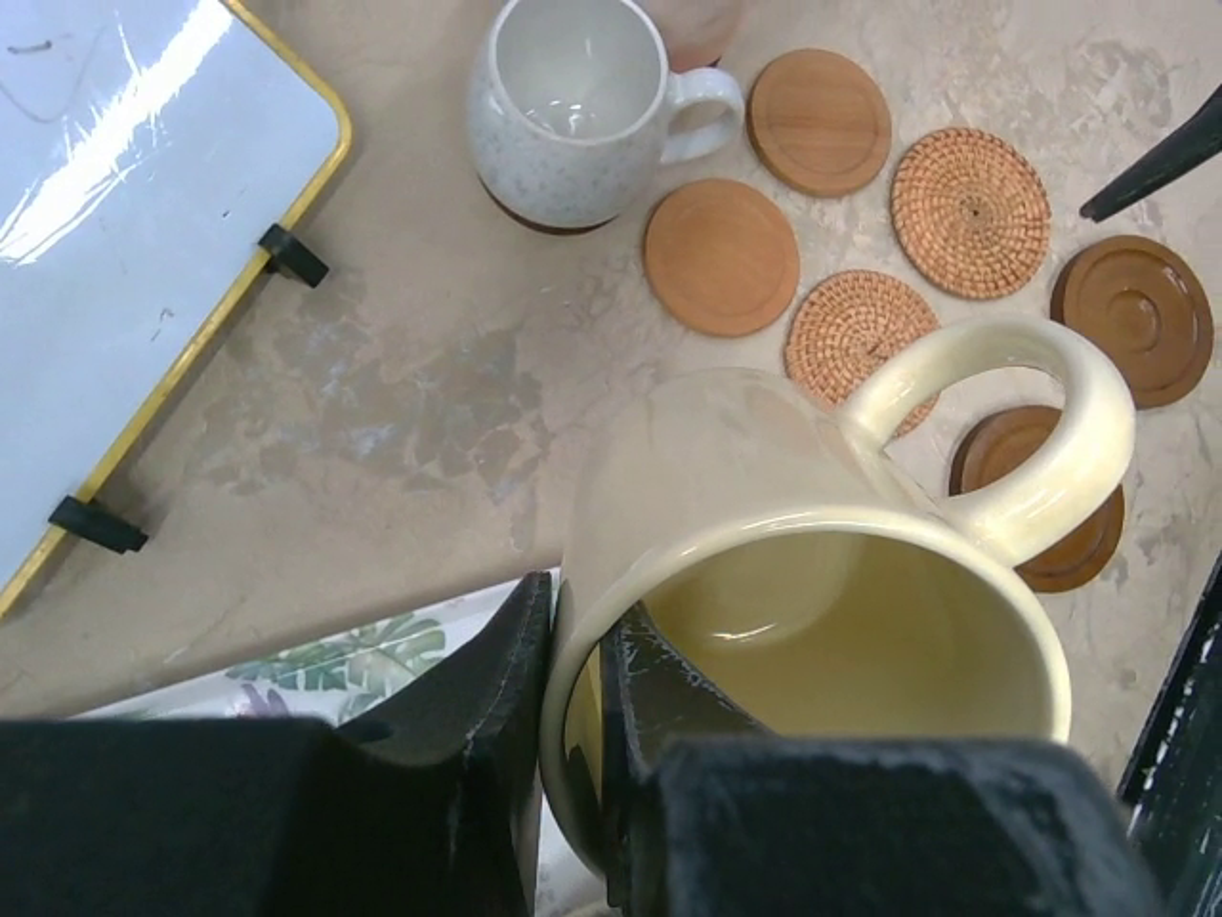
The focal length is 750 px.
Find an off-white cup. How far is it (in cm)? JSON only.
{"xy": [575, 96], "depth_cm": 38.4}
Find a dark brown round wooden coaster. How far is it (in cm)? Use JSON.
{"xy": [1007, 438], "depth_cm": 42.9}
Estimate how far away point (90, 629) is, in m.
0.337
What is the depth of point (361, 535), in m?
0.364
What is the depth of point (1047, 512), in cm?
11.3
